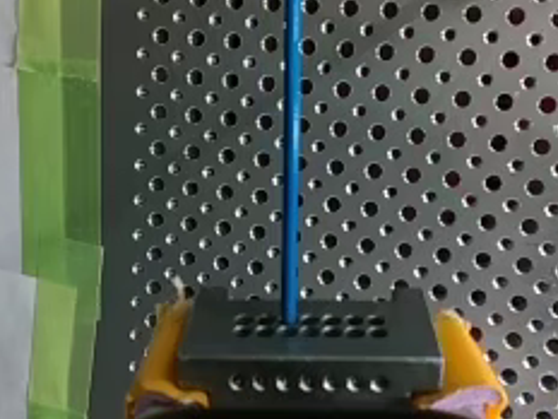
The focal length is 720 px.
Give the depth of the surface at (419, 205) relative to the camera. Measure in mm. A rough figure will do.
372 millimeters.
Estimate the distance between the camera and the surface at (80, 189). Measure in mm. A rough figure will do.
419 millimeters.
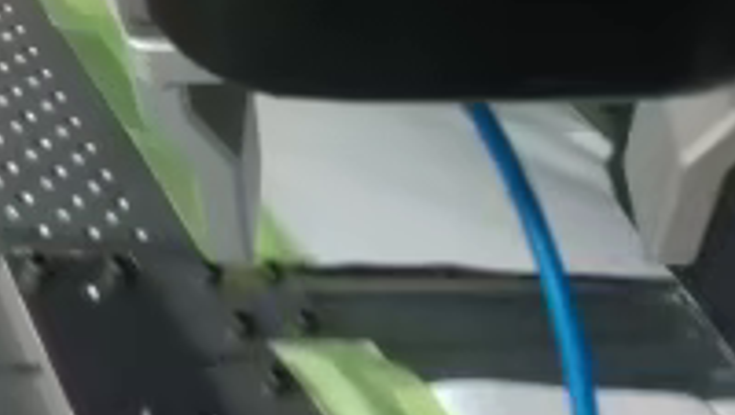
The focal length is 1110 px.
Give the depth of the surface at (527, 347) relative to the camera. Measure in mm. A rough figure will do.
508 millimeters.
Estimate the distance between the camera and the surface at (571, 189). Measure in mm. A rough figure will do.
685 millimeters.
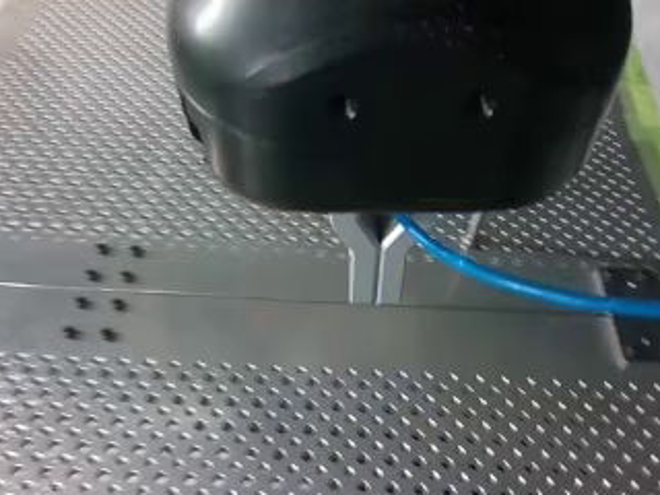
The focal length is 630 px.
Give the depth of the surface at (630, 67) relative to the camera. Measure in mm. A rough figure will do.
791 millimeters.
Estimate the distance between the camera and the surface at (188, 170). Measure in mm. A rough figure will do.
645 millimeters.
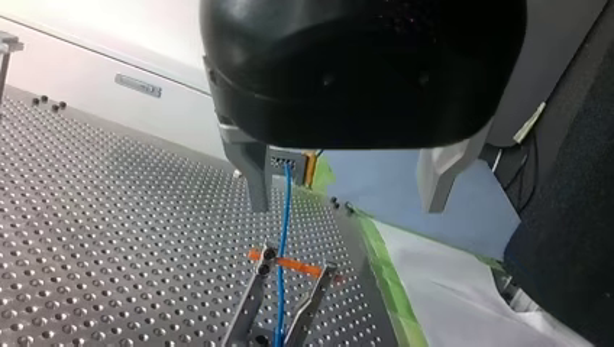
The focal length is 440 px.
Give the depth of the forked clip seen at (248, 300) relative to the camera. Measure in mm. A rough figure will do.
176 millimeters.
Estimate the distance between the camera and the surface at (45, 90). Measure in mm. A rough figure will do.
1164 millimeters.
